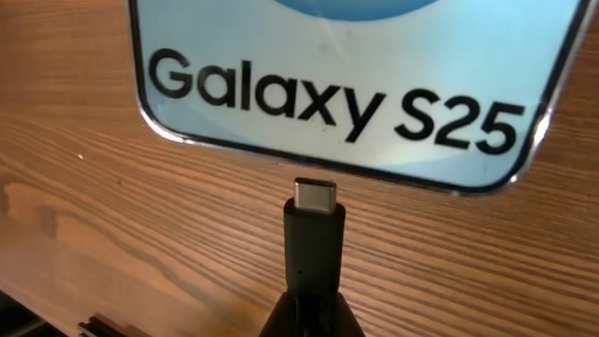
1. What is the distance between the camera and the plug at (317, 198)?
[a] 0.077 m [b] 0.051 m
a
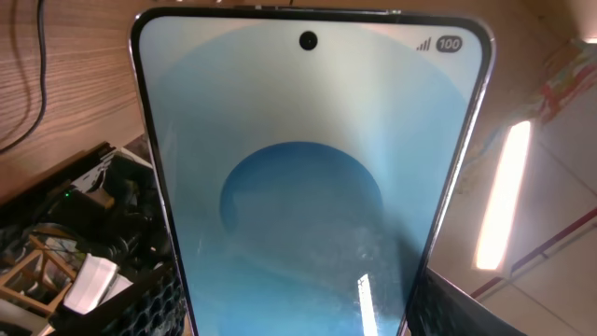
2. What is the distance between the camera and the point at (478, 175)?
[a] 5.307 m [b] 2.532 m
b
